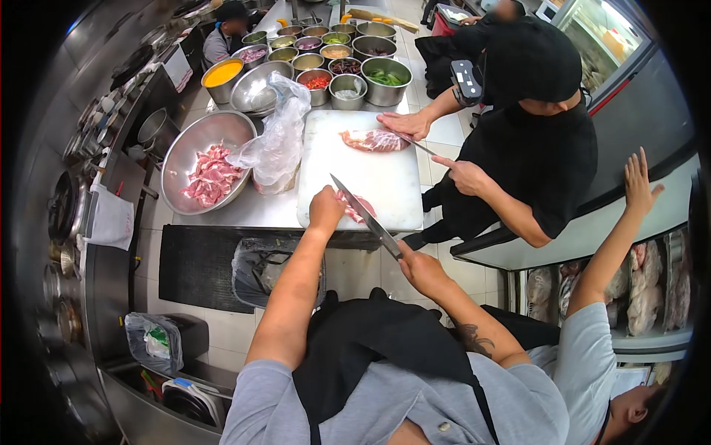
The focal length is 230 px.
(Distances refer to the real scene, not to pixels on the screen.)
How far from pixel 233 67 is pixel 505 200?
100.3cm

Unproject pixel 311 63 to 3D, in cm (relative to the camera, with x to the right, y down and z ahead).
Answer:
(-16.6, -58.6, 65.1)

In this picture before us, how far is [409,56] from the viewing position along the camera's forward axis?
2.039m

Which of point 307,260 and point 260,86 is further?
point 260,86

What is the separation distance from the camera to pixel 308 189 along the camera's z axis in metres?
0.606

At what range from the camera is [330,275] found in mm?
1424

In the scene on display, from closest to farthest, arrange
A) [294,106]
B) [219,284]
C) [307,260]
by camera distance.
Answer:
[307,260], [294,106], [219,284]

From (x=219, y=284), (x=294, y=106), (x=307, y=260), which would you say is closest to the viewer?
(x=307, y=260)

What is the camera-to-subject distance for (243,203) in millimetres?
608

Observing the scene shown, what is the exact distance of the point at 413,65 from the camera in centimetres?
203.1

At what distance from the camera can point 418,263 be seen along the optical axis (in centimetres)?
46.1

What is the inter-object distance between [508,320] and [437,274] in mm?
561

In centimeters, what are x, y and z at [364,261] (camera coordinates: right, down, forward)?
(4.3, 22.3, 143.0)

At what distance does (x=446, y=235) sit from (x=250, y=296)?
104.7cm

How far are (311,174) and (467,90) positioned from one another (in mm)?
454

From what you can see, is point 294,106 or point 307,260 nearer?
point 307,260

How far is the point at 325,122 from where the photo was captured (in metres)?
0.670

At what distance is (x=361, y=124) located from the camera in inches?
27.13

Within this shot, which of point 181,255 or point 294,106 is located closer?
point 294,106

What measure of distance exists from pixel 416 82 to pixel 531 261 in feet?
6.607

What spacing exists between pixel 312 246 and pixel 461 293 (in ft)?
1.014

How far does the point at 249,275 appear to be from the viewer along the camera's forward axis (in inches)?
36.91

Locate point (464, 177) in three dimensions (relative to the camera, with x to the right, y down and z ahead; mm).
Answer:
(275, -127, 531)
